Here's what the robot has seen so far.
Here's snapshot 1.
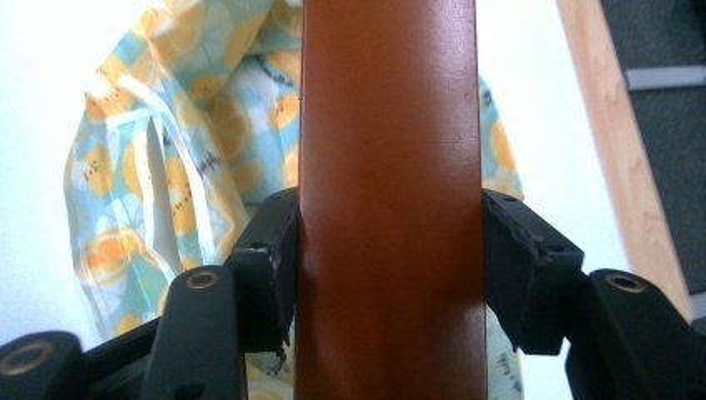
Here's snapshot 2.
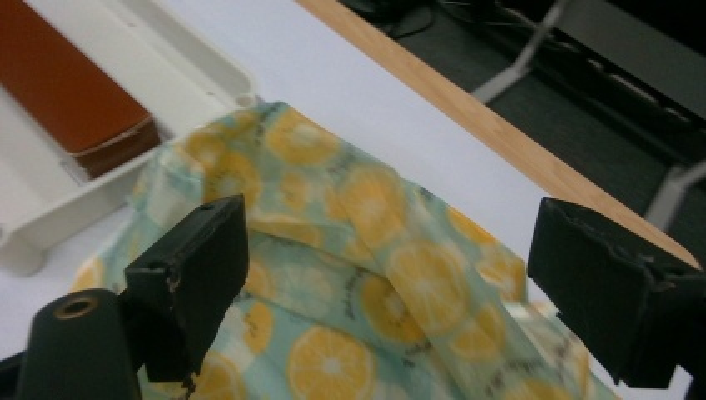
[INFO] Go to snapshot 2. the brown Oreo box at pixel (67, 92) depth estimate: 213 millimeters
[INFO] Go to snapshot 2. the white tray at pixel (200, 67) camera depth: 314 millimeters
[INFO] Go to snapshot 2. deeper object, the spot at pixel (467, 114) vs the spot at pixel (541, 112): The spot at pixel (541, 112)
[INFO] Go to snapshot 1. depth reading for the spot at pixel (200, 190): 206 millimeters
